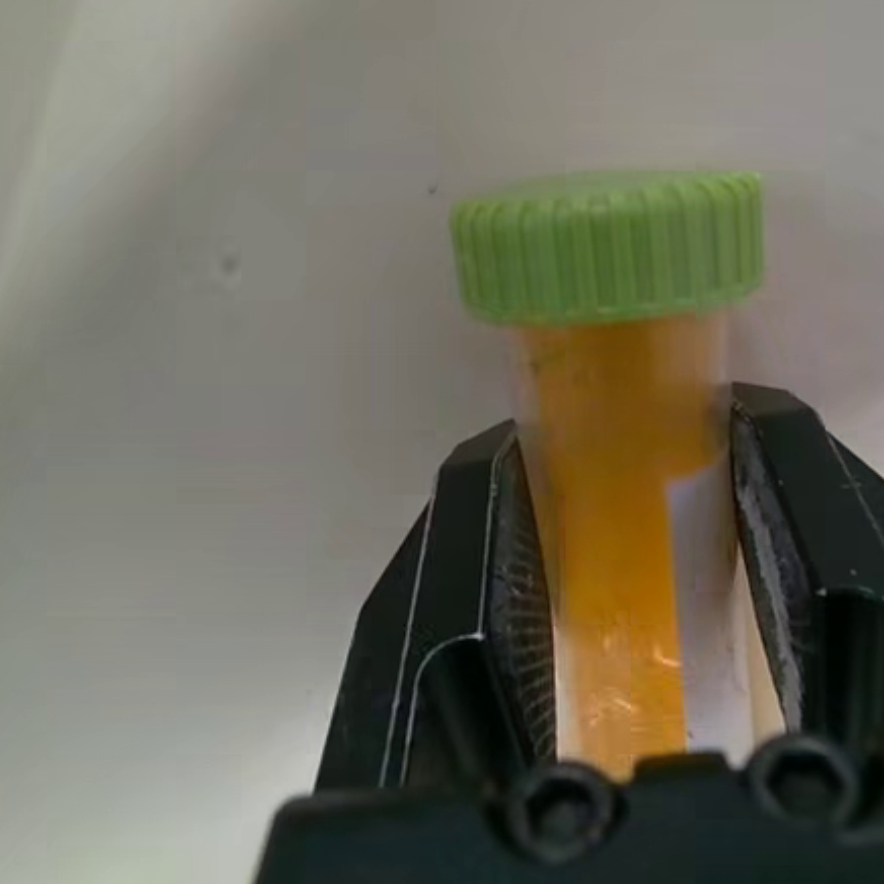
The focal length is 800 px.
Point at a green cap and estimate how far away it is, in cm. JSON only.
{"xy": [613, 246], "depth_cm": 7.5}
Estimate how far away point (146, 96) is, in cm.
9.7
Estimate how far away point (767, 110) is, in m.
0.092
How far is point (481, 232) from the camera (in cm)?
7.9
